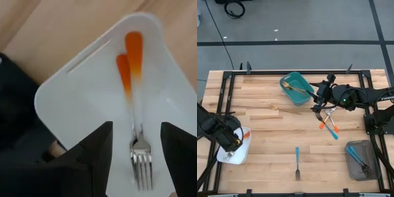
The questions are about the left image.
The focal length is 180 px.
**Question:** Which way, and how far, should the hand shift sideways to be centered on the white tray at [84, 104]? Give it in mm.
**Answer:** left by 64 millimeters

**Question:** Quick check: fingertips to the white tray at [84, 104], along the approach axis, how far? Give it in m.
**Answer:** roughly 0.131 meters

